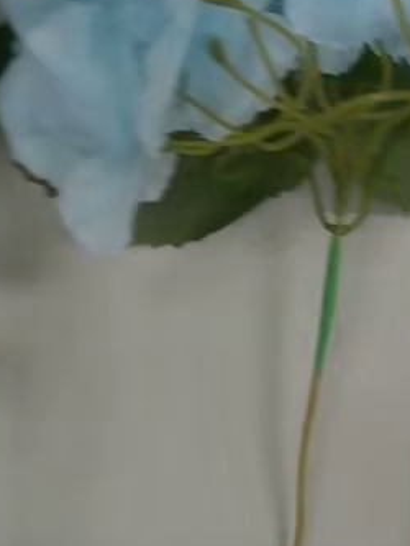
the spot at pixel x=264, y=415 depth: 226 millimetres
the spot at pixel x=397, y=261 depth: 223 millimetres
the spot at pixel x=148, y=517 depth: 226 millimetres
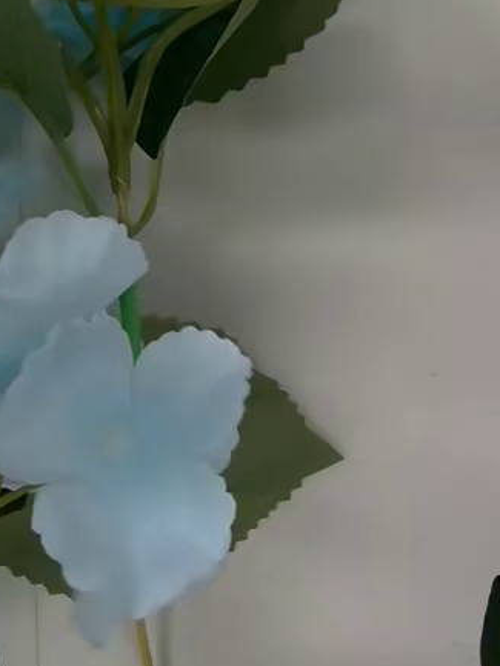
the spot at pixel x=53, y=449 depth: 91 millimetres
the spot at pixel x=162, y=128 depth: 120 millimetres
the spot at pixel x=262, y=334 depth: 164 millimetres
